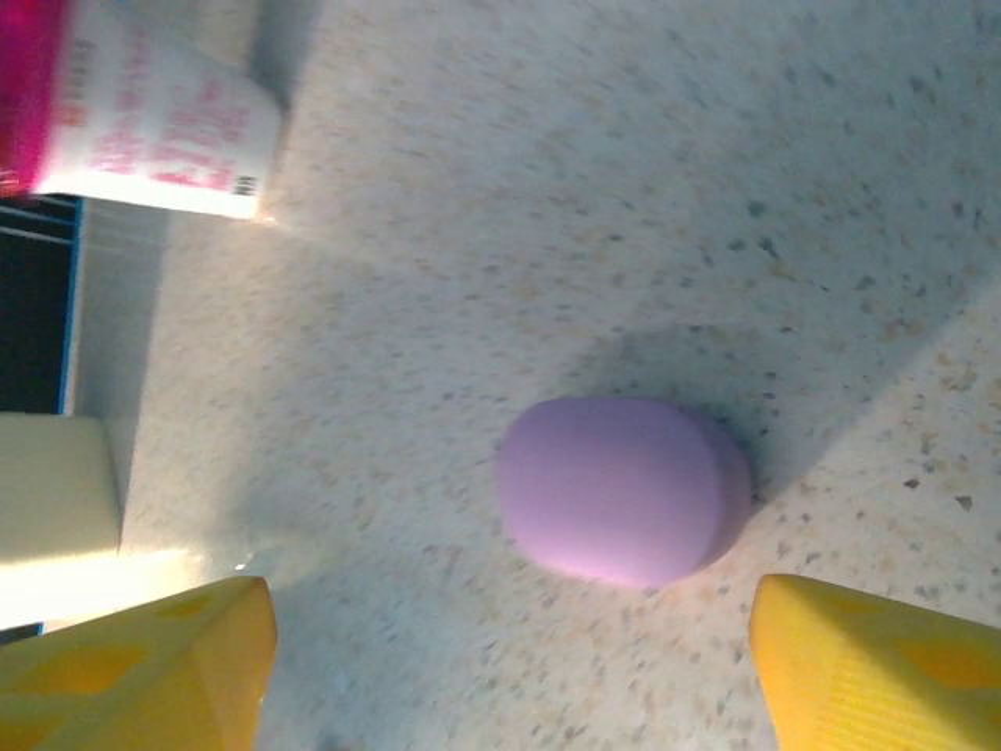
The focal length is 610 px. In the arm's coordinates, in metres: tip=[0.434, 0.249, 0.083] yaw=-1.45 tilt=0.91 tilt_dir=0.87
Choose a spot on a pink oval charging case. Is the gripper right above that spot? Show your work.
Pink oval charging case: pixel (623, 488)
Going straight down, the gripper lands at: (651, 575)
Error right in the picture ≈ -0.005 m
Error up in the picture ≈ 0.018 m
Picture right, in the arm's axes = (cos(yaw), sin(yaw)) = (cos(-1.45), sin(-1.45)) = (0.121, -0.993)
Picture up, in the arm's axes = (-sin(yaw), cos(yaw)) = (0.993, 0.121)
Move = error right × picture right + error up × picture up = -0.005 × (0.121, -0.993) + 0.018 × (0.993, 0.121) = (0.017, 0.007) m
New position = tip + move = (0.434, 0.249) + (0.017, 0.007) = (0.451, 0.256) m
Distance to move = √(0.017² + 0.007²) = 0.018 m
Lined up (within 0.02 m)? 0.018 < 0.02, so yes
